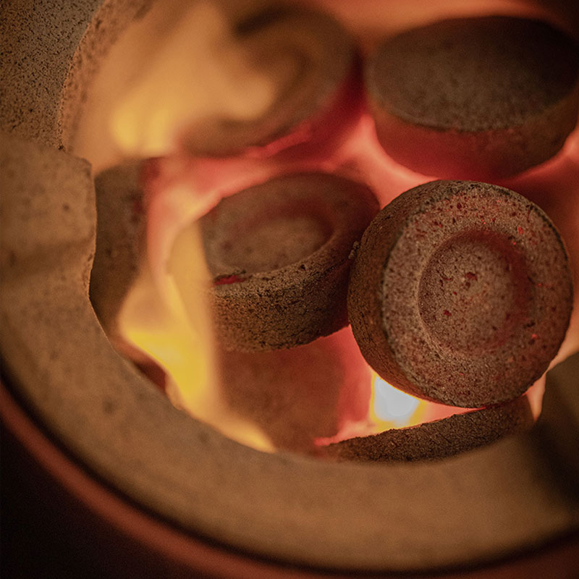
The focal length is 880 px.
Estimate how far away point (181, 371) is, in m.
0.171
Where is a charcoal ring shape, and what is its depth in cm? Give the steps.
Position in the image: (461, 294)
Endpoints: (454, 181), (467, 407)
Size in pixels = √((467 − 454)² + (407 − 181)²) = 226 px
Real size ≈ 3.8 cm
Distance from the camera = focal length × real size ÷ size in pixels = 880 × 3.8 ÷ 226 = 14.8 cm
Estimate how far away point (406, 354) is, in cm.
14.1
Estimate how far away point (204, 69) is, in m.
0.196
